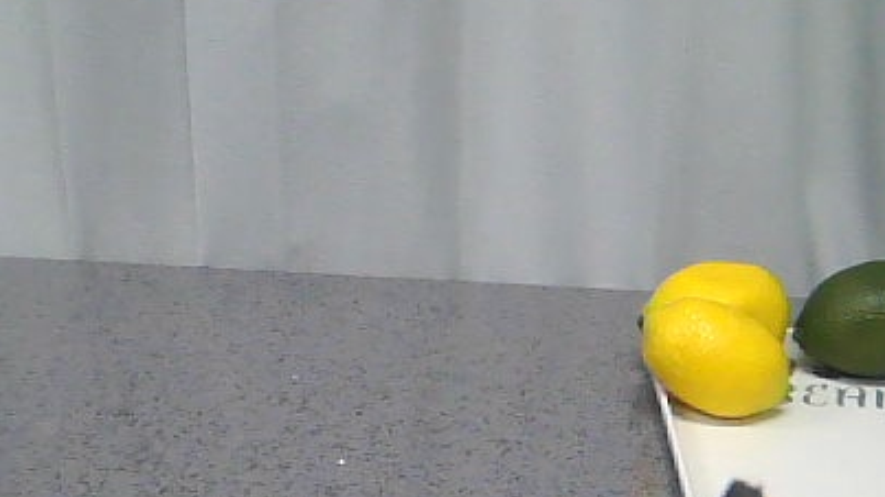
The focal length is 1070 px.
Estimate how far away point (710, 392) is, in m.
0.55
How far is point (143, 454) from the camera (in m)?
0.52
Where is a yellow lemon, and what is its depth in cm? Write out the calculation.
Pixel: (712, 352)
Endpoints: (643, 330), (788, 388)
Apparent span = sqrt((788 - 643)^2 + (388 - 330)^2) = 156 px
Actual span ≈ 7.9 cm
Distance from the camera = focal length * actual span / apparent span = 1070 * 7.9 / 156 = 54.2 cm
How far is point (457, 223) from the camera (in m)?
0.75
